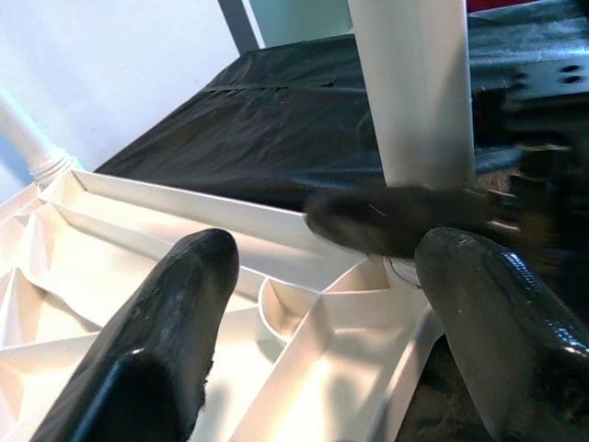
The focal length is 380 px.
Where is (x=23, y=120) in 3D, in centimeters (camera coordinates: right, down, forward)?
(-27.9, -10.3, 37.9)

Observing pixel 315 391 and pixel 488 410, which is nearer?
pixel 488 410

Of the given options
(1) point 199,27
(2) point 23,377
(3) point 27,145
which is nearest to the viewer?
(2) point 23,377

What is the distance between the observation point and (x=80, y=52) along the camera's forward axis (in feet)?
1.624

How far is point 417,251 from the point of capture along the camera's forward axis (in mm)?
107

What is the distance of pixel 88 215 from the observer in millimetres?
330

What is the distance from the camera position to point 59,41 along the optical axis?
474 mm

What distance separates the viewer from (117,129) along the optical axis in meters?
0.533

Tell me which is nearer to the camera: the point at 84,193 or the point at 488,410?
the point at 488,410

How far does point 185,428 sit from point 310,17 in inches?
37.43

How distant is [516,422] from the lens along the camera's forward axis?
0.065 metres

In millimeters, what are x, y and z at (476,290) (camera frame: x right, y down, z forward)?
(34, 13, 73)

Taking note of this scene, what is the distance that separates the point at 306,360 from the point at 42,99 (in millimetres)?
479

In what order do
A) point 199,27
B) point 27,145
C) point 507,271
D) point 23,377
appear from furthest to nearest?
point 199,27
point 27,145
point 23,377
point 507,271

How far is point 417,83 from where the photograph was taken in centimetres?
12.8

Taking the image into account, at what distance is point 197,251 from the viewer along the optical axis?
0.082 meters

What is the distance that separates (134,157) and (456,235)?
541mm

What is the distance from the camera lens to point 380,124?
0.476ft

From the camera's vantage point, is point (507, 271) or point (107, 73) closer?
point (507, 271)

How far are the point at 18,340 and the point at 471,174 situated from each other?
0.911 ft

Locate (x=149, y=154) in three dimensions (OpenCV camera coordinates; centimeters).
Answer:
(-21.2, -9.6, 53.4)

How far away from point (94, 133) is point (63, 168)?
5.48 inches

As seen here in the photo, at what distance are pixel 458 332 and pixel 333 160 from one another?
269 millimetres
